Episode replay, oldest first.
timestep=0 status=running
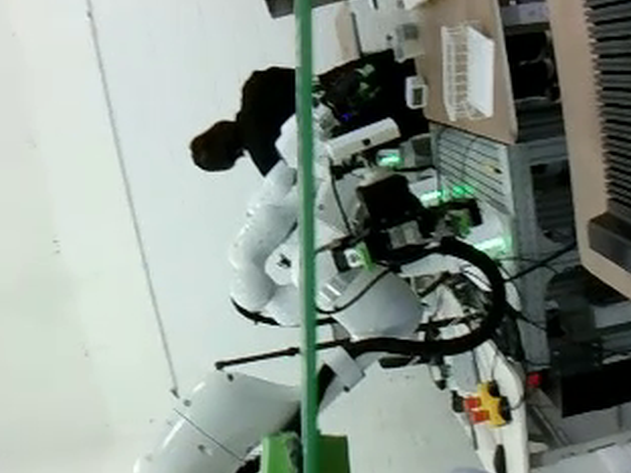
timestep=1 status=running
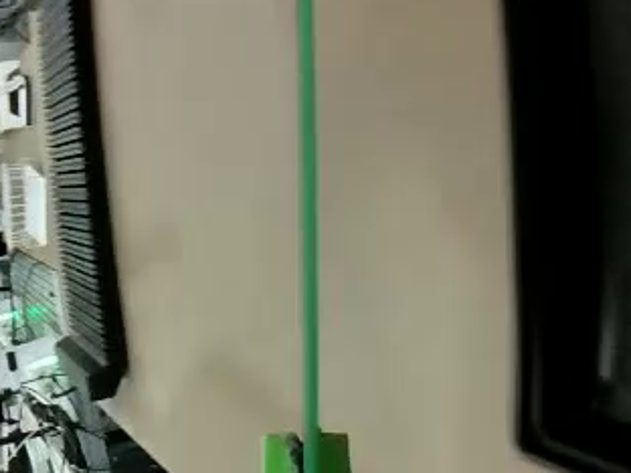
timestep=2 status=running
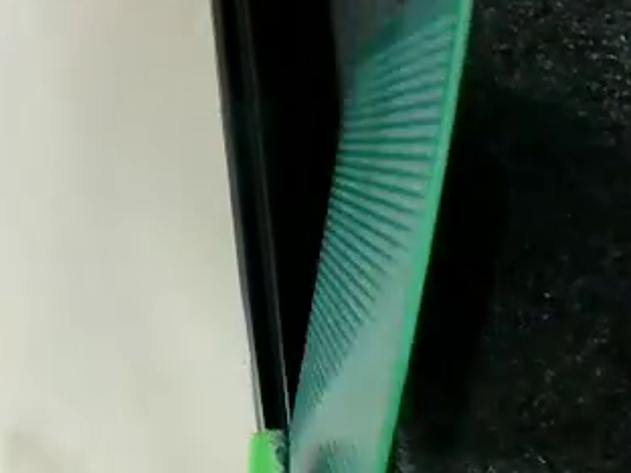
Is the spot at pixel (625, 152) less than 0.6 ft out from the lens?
Yep
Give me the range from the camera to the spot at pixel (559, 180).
Looks like 0.5 ft.
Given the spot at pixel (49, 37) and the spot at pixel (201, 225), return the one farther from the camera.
Probably the spot at pixel (49, 37).
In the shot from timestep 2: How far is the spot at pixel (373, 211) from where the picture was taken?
Maybe 0.5 ft.
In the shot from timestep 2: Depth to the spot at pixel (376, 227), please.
0.4 ft.
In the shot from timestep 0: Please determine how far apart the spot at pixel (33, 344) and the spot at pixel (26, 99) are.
Estimated: 6.0 ft.
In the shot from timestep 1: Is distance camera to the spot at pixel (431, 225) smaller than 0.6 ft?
Nope
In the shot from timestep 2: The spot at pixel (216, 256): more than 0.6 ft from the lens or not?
Yep
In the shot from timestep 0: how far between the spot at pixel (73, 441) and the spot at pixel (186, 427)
Around 16.9 ft.
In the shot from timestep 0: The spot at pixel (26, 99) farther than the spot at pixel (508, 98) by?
by 10.4 ft
